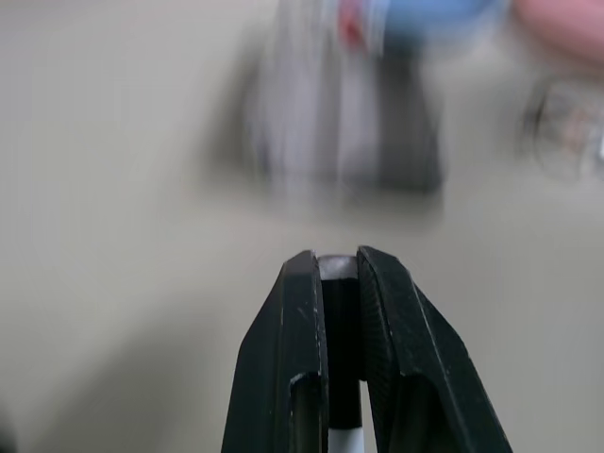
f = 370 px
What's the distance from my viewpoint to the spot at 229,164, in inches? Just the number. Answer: 7.9
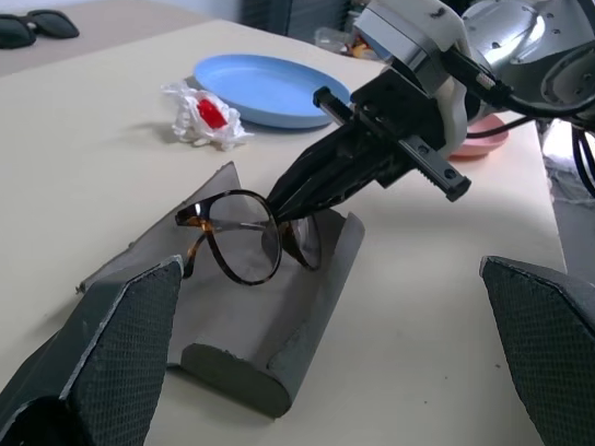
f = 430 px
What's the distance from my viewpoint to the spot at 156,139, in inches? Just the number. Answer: 16.2
